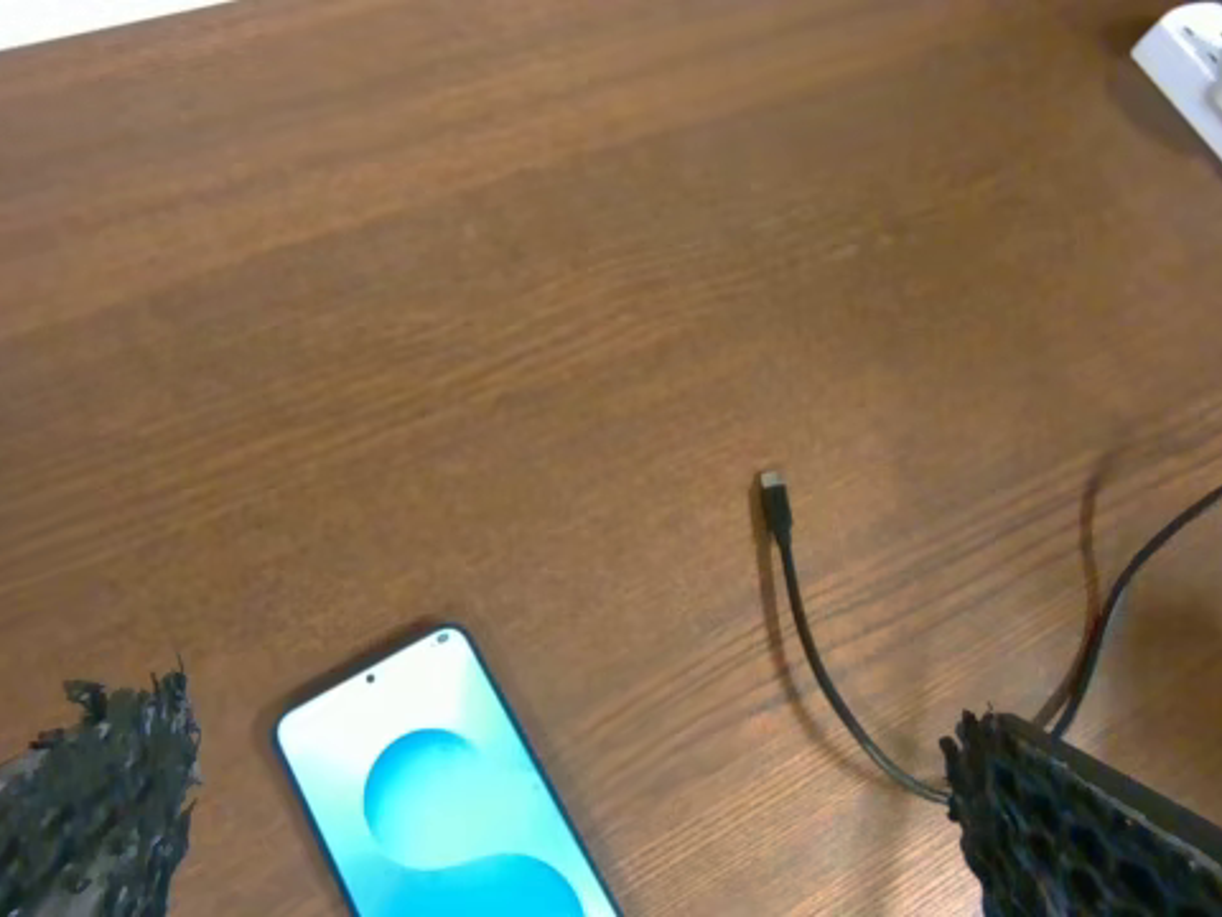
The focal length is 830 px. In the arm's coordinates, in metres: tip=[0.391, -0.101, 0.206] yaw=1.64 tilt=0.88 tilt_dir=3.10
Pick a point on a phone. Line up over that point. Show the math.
Phone: at (449, 839)
Where the gripper would land: (507, 797)
Offset right in the picture ≈ -0.019 m
Offset up in the picture ≈ -0.014 m
Picture right, in the arm's axes = (cos(yaw), sin(yaw)) = (cos(1.64), sin(1.64)) = (-0.069, 0.998)
Picture up, in the arm's axes = (-sin(yaw), cos(yaw)) = (-0.998, -0.069)
Move = offset right · picture right + offset up · picture up = -0.019 · (-0.069, 0.998) + (-0.014) · (-0.998, -0.069) = (0.015, -0.018) m
New position = tip + move = (0.391, -0.101) + (0.015, -0.018) = (0.406, -0.119) m
Length of the move = √(0.015² + (-0.018)²) = 0.023 m
Already lined up (within 0.02 m)? 0.023 ≥ 0.02, so no
